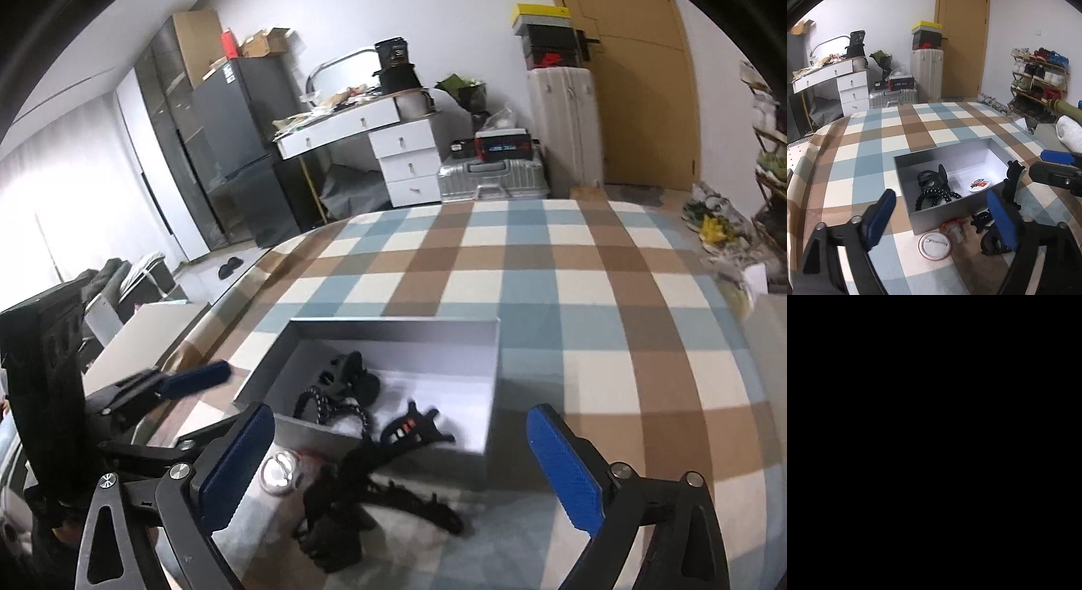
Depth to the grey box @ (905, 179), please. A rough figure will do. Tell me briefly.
In this image, the depth of the grey box @ (905, 179) is roughly 0.21 m.

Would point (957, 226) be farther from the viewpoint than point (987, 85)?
No.

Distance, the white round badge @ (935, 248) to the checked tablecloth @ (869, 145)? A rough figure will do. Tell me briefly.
The straight-line distance between the white round badge @ (935, 248) and the checked tablecloth @ (869, 145) is 0.28 m.

